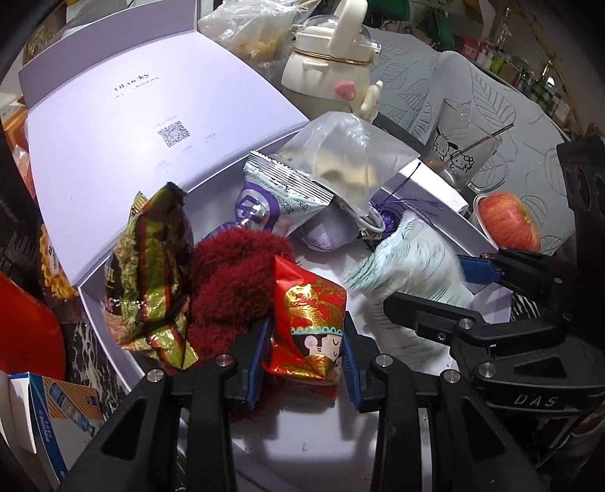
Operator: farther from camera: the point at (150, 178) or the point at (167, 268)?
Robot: the point at (150, 178)
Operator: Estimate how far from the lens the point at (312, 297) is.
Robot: 96 millimetres
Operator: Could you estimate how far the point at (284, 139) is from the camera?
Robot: 173 millimetres
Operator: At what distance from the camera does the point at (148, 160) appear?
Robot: 118 millimetres
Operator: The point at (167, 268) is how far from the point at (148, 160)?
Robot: 89 millimetres
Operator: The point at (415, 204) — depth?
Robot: 173 millimetres
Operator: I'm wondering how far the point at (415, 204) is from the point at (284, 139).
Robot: 120 millimetres
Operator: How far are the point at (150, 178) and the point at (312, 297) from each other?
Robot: 121 millimetres
